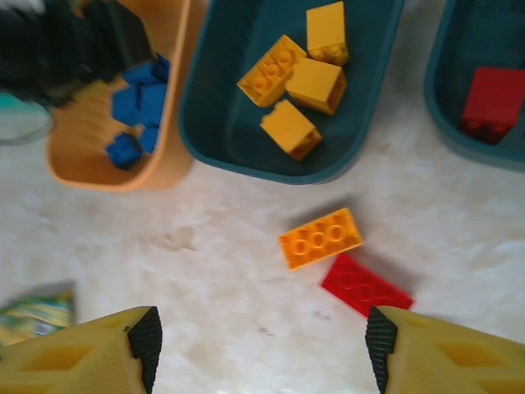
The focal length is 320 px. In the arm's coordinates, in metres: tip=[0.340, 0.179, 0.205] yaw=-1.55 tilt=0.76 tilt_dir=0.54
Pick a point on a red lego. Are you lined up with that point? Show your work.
Red lego: at (366, 284)
Going straight down, the gripper lands at: (357, 284)
Error right in the image ≈ 0.007 m
Error up in the image ≈ 0.001 m
Image right, in the arm's axes = (cos(yaw), sin(yaw)) = (cos(-1.55), sin(-1.55)) = (0.021, -1.000)
Image up, in the arm's axes = (-sin(yaw), cos(yaw)) = (1.000, 0.021)
Move = error right × image right + error up × image up = 0.007 × (0.021, -1.000) + 0.001 × (1.000, 0.021) = (0.001, -0.007) m
Goal = tip + move = (0.340, 0.179) + (0.001, -0.007) = (0.341, 0.172) m
Length of the move = √(0.001² + (-0.007)²) = 0.007 m
Lined up (within 0.02 m)? 0.007 < 0.02, so yes
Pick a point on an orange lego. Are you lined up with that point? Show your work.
Orange lego: at (322, 238)
Going straight down, the gripper lands at: (357, 284)
Error right in the image ≈ -0.026 m
Error up in the image ≈ 0.037 m
Image right, in the arm's axes = (cos(yaw), sin(yaw)) = (cos(-1.55), sin(-1.55)) = (0.021, -1.000)
Image up, in the arm's axes = (-sin(yaw), cos(yaw)) = (1.000, 0.021)
Move = error right × image right + error up × image up = -0.026 × (0.021, -1.000) + 0.037 × (1.000, 0.021) = (0.036, 0.027) m
Goal = tip + move = (0.340, 0.179) + (0.036, 0.027) = (0.376, 0.206) m
Length of the move = √(0.036² + 0.027²) = 0.045 m
Lined up (within 0.02 m)? 0.045 ≥ 0.02, so no
